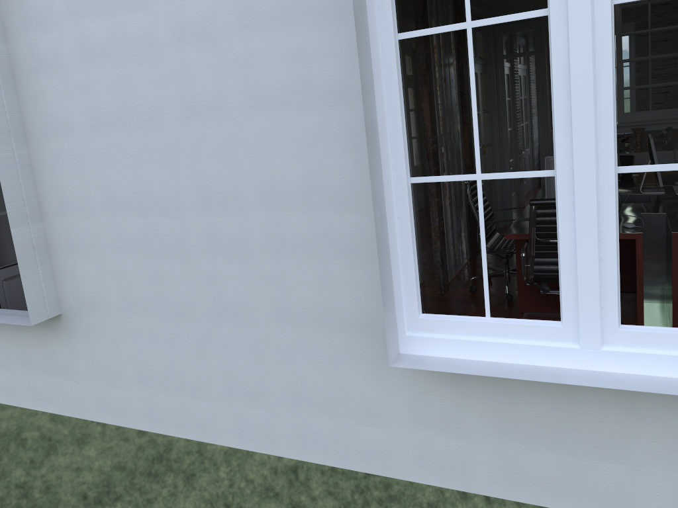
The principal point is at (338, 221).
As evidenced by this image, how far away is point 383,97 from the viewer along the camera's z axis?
2.25 meters

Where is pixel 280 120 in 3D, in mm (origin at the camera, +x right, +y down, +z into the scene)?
(-262, -450, 2619)

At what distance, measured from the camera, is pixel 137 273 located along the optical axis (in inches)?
126

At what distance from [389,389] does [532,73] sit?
903cm

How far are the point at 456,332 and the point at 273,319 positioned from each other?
0.95m

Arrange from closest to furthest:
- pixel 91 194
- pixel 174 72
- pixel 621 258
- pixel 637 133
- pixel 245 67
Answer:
pixel 245 67
pixel 174 72
pixel 91 194
pixel 621 258
pixel 637 133

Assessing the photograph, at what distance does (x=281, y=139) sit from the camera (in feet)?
8.65

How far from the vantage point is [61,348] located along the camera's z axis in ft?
11.9

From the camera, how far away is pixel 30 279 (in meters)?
3.38

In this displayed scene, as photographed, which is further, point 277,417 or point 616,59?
point 616,59

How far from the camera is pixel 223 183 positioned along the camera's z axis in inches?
111

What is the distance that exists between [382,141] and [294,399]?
4.63 ft

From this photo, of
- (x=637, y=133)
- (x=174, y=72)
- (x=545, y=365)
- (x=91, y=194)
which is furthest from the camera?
(x=637, y=133)

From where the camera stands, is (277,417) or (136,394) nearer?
(277,417)

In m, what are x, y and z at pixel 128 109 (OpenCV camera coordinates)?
(-1.07, -0.57, 2.99)

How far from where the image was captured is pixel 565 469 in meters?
2.39

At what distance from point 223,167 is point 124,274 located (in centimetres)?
96

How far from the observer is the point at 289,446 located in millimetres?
2998

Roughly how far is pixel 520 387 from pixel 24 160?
2.91m

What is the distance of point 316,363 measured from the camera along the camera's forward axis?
281 centimetres

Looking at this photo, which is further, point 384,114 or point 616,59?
point 616,59

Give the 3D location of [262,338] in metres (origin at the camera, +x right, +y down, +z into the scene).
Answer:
(-0.38, 0.59, 2.93)

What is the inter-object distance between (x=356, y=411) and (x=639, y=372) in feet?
4.13
